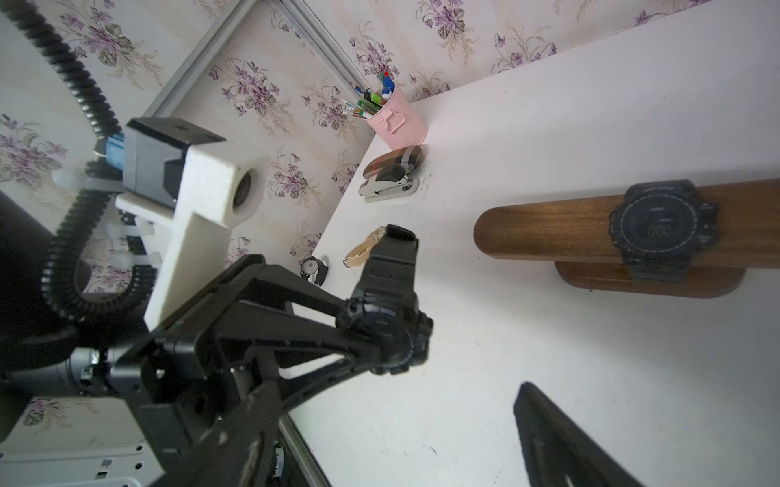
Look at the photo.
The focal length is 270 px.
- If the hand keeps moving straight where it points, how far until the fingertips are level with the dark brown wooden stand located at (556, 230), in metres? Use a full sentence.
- Along the tool axis, the dark brown wooden stand located at (556, 230) sits beyond the tool tip by 0.158 metres.
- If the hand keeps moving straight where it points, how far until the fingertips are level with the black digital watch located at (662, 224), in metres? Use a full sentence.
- Along the tool axis, the black digital watch located at (662, 224) sits beyond the tool tip by 0.109 metres.
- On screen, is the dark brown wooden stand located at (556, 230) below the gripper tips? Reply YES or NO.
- NO.
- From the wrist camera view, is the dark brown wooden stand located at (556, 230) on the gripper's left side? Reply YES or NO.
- NO
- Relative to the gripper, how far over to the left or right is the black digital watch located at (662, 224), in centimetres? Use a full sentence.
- The arm's lateral step to align the jaws with the black digital watch located at (662, 224) is 18.1 centimetres to the right.
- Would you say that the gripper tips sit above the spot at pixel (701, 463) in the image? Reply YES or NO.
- YES.
